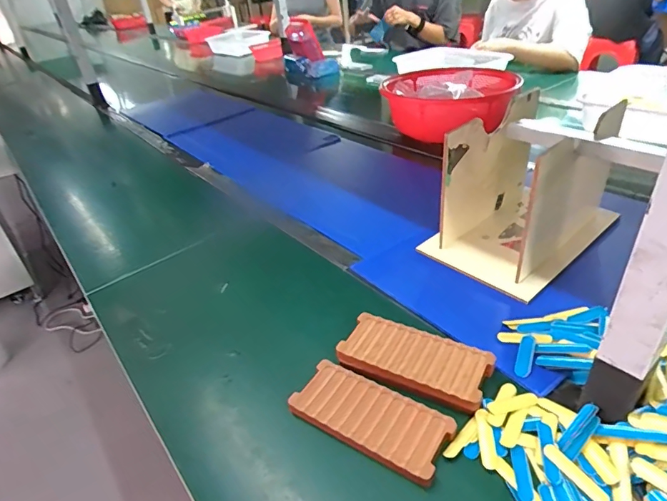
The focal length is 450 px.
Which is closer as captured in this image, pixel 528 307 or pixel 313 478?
pixel 313 478

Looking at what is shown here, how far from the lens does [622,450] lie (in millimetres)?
413

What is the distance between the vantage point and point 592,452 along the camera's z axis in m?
0.424

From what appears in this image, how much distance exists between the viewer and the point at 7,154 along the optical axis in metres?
1.545

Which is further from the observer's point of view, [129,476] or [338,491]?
[129,476]

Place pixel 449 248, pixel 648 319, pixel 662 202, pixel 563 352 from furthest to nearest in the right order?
1. pixel 449 248
2. pixel 563 352
3. pixel 648 319
4. pixel 662 202

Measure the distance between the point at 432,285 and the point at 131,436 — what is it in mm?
1478

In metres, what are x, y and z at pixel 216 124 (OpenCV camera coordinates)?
(-0.392, -0.423, 1.492)

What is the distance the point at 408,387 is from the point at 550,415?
0.491 feet

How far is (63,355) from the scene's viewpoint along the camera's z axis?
5.704ft

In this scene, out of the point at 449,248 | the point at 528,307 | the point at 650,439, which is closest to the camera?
the point at 650,439

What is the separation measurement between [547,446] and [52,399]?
1.789m

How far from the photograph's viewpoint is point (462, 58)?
5.691 ft

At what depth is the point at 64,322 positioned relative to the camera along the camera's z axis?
74.59 inches

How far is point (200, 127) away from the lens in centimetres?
145.6

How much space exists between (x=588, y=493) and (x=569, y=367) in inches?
5.89

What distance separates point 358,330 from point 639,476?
0.314 m

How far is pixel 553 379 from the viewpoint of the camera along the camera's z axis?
20.16 inches

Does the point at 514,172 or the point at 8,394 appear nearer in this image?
the point at 514,172

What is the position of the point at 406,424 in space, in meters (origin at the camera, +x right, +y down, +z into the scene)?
(0.078, 0.185, 0.476)

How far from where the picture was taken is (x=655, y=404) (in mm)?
421

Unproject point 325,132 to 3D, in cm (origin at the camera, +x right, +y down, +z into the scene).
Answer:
(-2.2, -33.2, 125.1)

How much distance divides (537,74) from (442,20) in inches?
26.21
